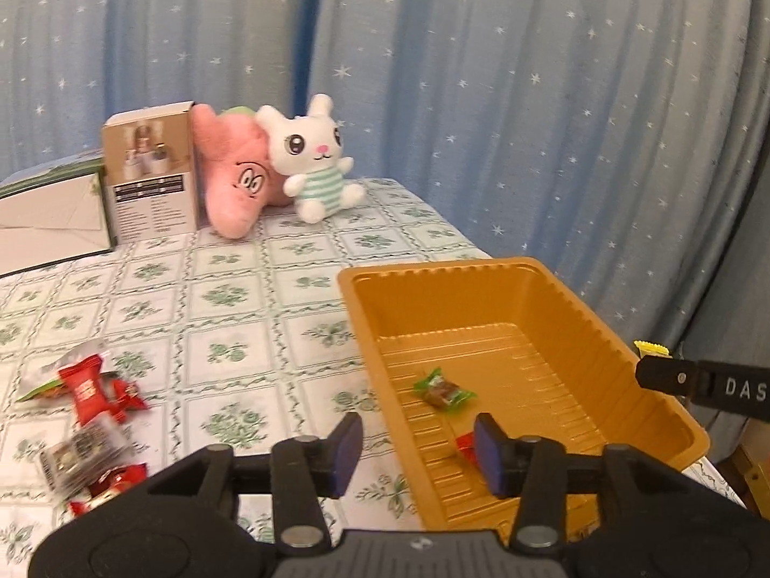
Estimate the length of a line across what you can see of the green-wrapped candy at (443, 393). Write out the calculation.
Physical size: about 3.9 cm
Opposite edges: (421, 377), (461, 407)
Size in pixels = sqrt((461 - 421)^2 + (407 - 377)^2) = 50 px
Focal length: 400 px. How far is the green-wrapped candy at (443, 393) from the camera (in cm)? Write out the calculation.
Depth = focal length * physical size / size in pixels = 400 * 3.9 / 50 = 31.2 cm
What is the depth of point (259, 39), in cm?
52.7
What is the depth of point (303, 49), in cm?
58.2
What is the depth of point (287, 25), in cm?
52.7
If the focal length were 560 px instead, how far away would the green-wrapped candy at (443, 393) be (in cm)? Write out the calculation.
Depth = focal length * physical size / size in pixels = 560 * 3.9 / 50 = 43.7 cm
